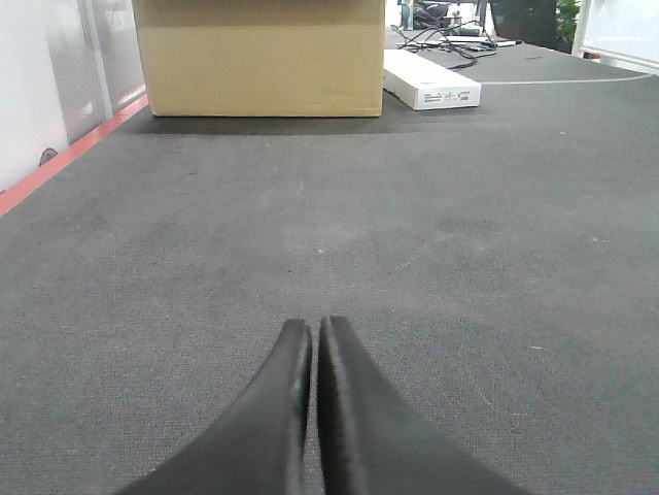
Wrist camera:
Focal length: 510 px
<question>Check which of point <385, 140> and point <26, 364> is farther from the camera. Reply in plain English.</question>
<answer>Between point <385, 140> and point <26, 364>, the greater distance from the camera belongs to point <385, 140>.</answer>
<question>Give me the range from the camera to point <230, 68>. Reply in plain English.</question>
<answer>The range from the camera to point <230, 68> is 93.7cm.</answer>
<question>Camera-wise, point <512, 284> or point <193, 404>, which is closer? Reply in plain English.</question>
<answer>Between point <512, 284> and point <193, 404>, the lens is nearest to point <193, 404>.</answer>
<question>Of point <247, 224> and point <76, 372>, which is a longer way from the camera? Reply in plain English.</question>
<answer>Ranking point <247, 224> and point <76, 372> by depth, the farther comes out as point <247, 224>.</answer>
